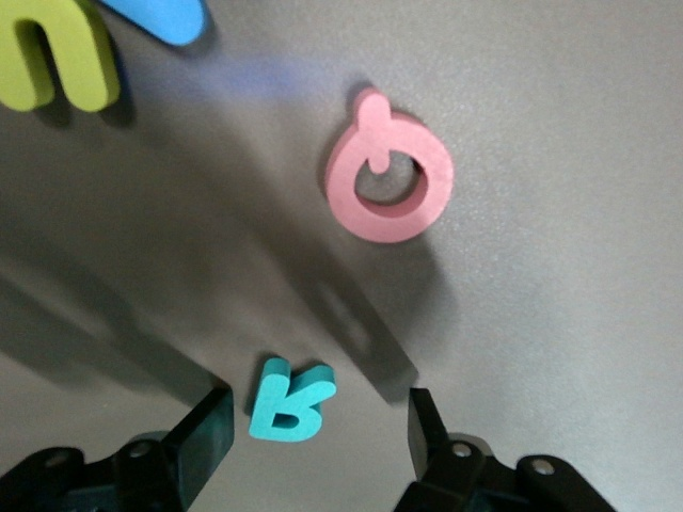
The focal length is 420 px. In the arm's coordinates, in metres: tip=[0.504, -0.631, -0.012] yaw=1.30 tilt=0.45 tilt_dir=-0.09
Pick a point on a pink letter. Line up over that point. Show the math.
Pink letter: pixel (390, 179)
Going straight down, the gripper lands at: (318, 416)
Error right in the image: about 0.024 m
Error up in the image: about 0.098 m
Image right, in the arm's axes = (cos(yaw), sin(yaw)) = (cos(1.30), sin(1.30)) = (0.267, 0.964)
Image up, in the arm's axes = (-sin(yaw), cos(yaw)) = (-0.964, 0.267)
Move = error right * image right + error up * image up = 0.024 * (0.267, 0.964) + 0.098 * (-0.964, 0.267) = (-0.088, 0.049) m
Goal = tip + move = (0.504, -0.631) + (-0.088, 0.049) = (0.416, -0.582) m
Distance to move = sqrt((-0.088)^2 + 0.049^2) = 0.101 m
Lined up to begin with (within 0.02 m)? 0.101 >= 0.02, so no
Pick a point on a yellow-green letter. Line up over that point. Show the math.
Yellow-green letter: pixel (57, 59)
Going straight down, the gripper lands at: (318, 416)
Error right in the image: about -0.048 m
Error up in the image: about 0.130 m
Image right, in the arm's axes = (cos(yaw), sin(yaw)) = (cos(1.30), sin(1.30)) = (0.267, 0.964)
Image up, in the arm's axes = (-sin(yaw), cos(yaw)) = (-0.964, 0.267)
Move = error right * image right + error up * image up = -0.048 * (0.267, 0.964) + 0.130 * (-0.964, 0.267) = (-0.138, -0.012) m
Goal = tip + move = (0.504, -0.631) + (-0.138, -0.012) = (0.366, -0.643) m
Distance to move = sqrt((-0.138)^2 + (-0.012)^2) = 0.139 m
Lined up to begin with (within 0.02 m)? 0.139 >= 0.02, so no
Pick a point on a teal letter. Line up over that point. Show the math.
Teal letter: pixel (290, 401)
Going straight down, the gripper lands at: (318, 416)
Error right in the image: about -0.010 m
Error up in the image: about 0.023 m
Image right, in the arm's axes = (cos(yaw), sin(yaw)) = (cos(1.30), sin(1.30)) = (0.267, 0.964)
Image up, in the arm's axes = (-sin(yaw), cos(yaw)) = (-0.964, 0.267)
Move = error right * image right + error up * image up = -0.010 * (0.267, 0.964) + 0.023 * (-0.964, 0.267) = (-0.025, -0.003) m
Goal = tip + move = (0.504, -0.631) + (-0.025, -0.003) = (0.479, -0.634) m
Distance to move = sqrt((-0.025)^2 + (-0.003)^2) = 0.025 m
Lined up to begin with (within 0.02 m)? 0.025 >= 0.02, so no
